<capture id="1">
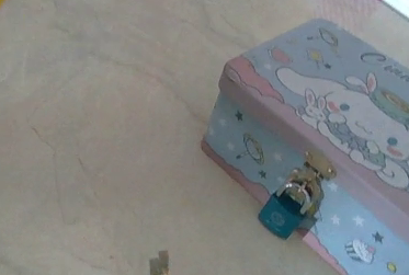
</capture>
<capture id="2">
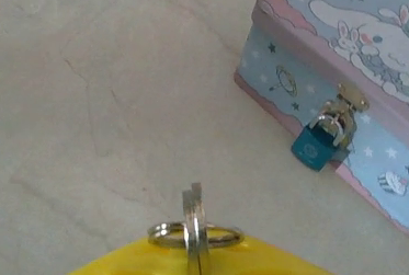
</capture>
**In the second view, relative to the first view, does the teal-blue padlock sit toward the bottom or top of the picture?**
Top

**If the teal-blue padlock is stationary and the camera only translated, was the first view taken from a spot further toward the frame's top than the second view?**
Yes

